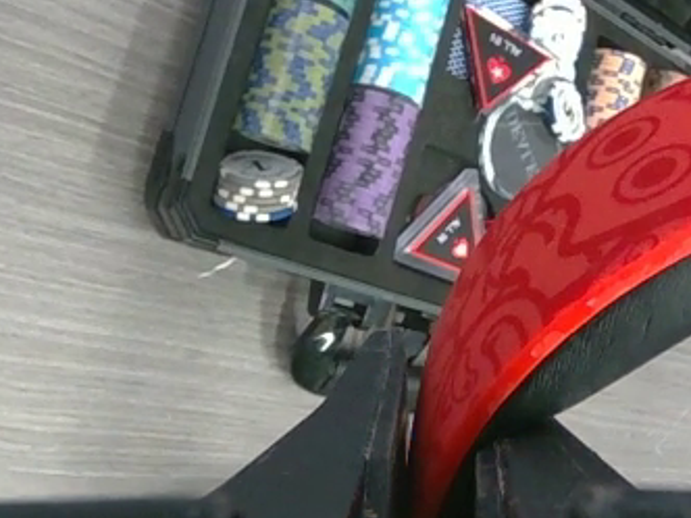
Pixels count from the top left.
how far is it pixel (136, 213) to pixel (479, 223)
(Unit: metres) 0.184 m
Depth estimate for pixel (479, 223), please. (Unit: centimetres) 50.2 cm
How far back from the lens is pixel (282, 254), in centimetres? 43.7 cm
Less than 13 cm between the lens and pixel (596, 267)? yes
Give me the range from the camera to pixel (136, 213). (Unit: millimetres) 454 mm
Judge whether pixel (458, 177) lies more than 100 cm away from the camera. no
